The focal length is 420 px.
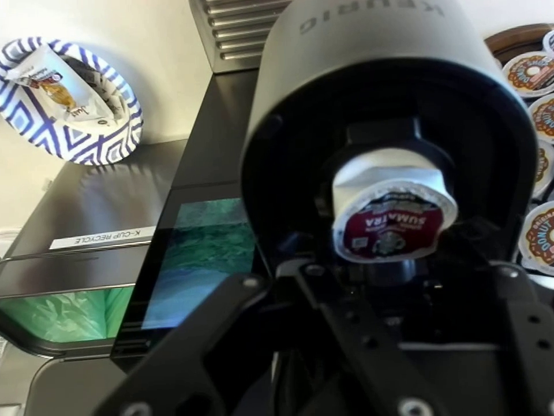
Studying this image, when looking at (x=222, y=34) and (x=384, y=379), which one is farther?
(x=222, y=34)

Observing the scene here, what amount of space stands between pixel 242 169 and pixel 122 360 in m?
0.125

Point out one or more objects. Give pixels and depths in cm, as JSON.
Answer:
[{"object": "coffee maker", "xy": [369, 34], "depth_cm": 14.5}, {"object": "small white cup", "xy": [396, 222], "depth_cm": 16.0}]

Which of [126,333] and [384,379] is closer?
[384,379]

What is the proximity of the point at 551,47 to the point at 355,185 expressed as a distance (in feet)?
1.082

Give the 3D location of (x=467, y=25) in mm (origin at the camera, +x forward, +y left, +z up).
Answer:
(166, -77, 74)

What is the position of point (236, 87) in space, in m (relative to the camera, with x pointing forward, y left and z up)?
(0.396, 0.037, 0.112)

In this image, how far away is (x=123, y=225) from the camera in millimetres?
437

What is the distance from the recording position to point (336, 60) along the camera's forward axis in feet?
0.461

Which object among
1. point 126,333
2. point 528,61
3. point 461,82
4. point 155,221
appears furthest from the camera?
point 155,221

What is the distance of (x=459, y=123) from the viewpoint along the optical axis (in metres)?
0.152

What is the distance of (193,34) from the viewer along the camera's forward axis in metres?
0.438

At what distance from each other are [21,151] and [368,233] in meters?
0.548

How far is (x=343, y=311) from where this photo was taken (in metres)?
0.098

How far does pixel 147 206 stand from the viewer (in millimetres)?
454

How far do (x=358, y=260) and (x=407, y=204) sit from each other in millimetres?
35

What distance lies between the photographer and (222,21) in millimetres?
384

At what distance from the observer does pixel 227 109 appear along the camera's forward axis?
1.215 ft
